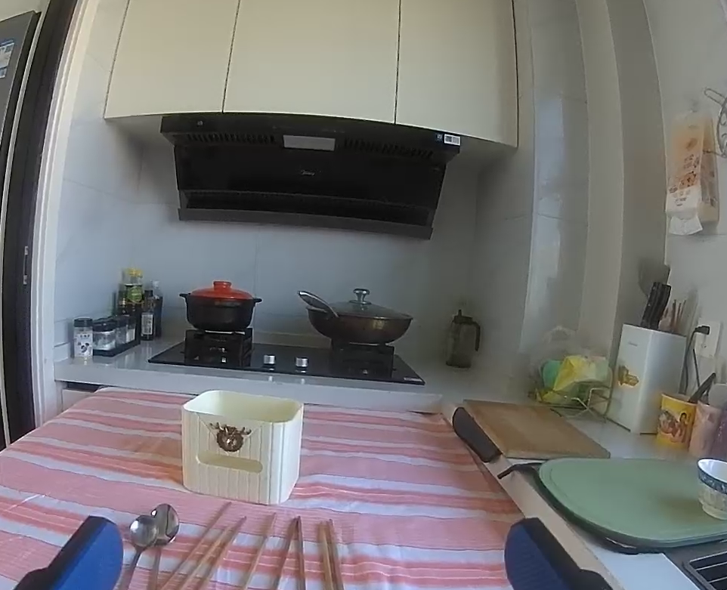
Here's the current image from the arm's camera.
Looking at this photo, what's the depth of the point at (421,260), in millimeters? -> 1697 millimeters.
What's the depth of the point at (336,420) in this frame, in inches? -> 39.1 inches.
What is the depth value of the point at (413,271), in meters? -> 1.694 meters.
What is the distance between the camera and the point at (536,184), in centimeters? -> 122.4 centimeters.
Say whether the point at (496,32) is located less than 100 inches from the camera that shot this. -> Yes.
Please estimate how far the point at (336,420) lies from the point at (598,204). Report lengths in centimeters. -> 93.2 centimeters.
